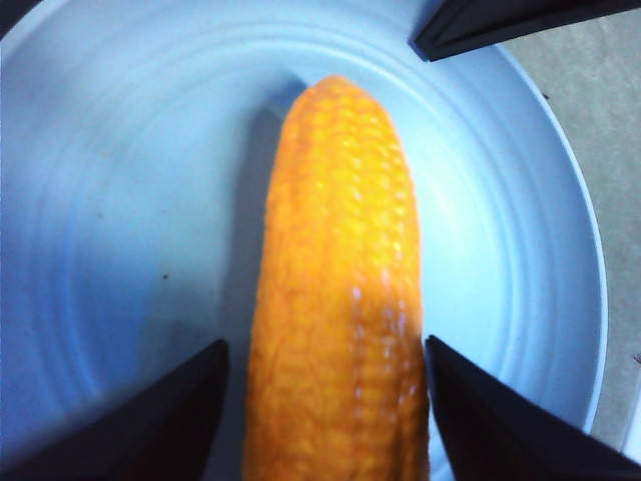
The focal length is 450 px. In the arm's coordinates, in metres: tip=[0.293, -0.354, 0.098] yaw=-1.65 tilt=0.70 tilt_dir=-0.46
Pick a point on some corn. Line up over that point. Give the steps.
Corn: at (335, 282)
Spot straight below the gripper: (331, 350)
Offset right in the image ≈ -0.004 m
Offset up in the image ≈ 0.016 m
Image right, in the arm's axes = (cos(yaw), sin(yaw)) = (cos(-1.65), sin(-1.65)) = (-0.079, -0.997)
Image up, in the arm's axes = (-sin(yaw), cos(yaw)) = (0.997, -0.079)
Move = offset right * image right + offset up * image up = -0.004 * (-0.079, -0.997) + 0.016 * (0.997, -0.079) = (0.016, 0.003) m
Target = tip + move = (0.293, -0.354) + (0.016, 0.003) = (0.309, -0.351) m
Distance to move = sqrt(0.016^2 + 0.003^2) = 0.016 m
Already lined up (within 0.02 m)? 0.016 < 0.02, so yes
